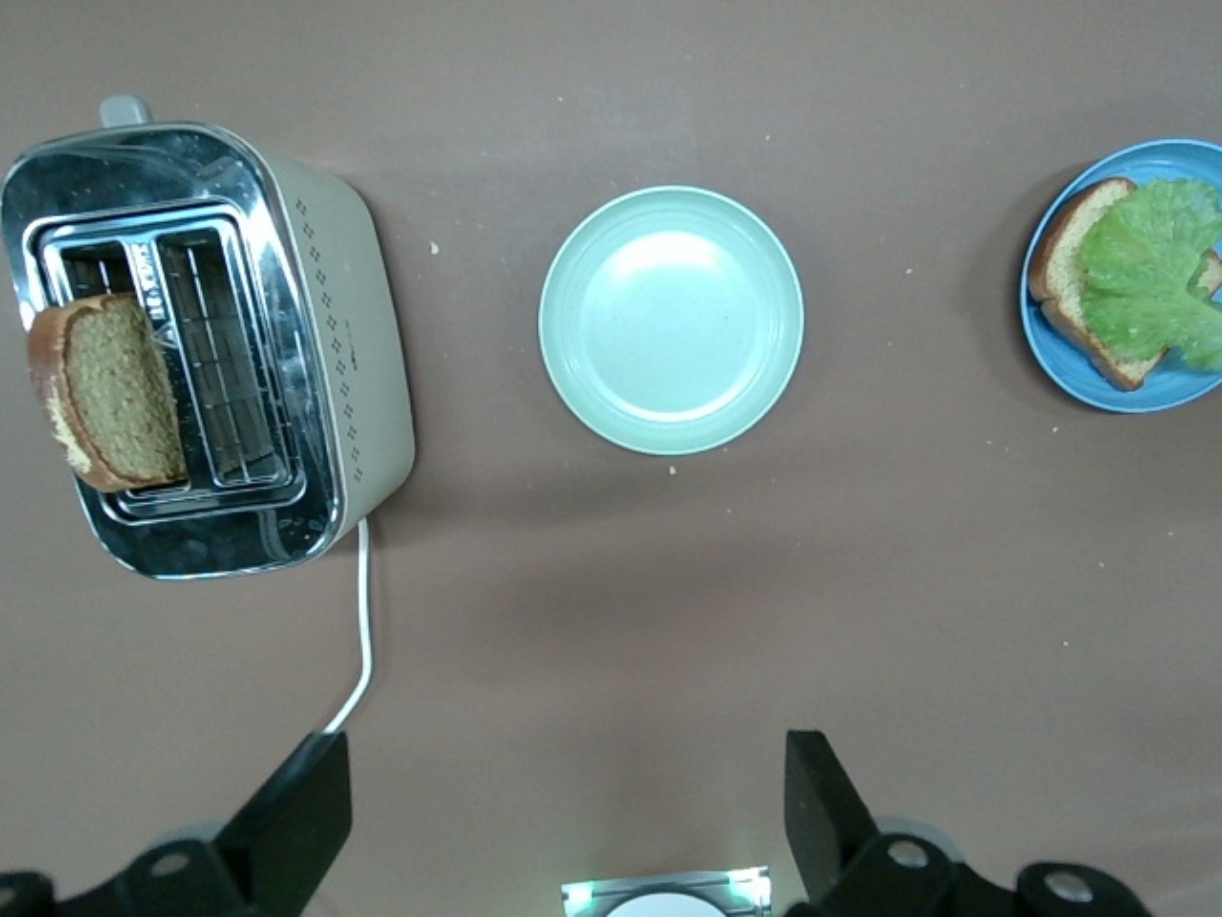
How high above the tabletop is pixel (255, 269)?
18.3 centimetres.

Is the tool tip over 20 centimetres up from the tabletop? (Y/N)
Y.

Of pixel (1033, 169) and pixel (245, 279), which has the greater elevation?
Pixel (245, 279).

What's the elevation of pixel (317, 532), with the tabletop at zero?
17.9 centimetres.

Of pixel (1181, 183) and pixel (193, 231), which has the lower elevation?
Pixel (1181, 183).

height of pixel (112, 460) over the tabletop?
21.0 centimetres.

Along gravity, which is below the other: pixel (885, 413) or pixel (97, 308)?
Pixel (885, 413).

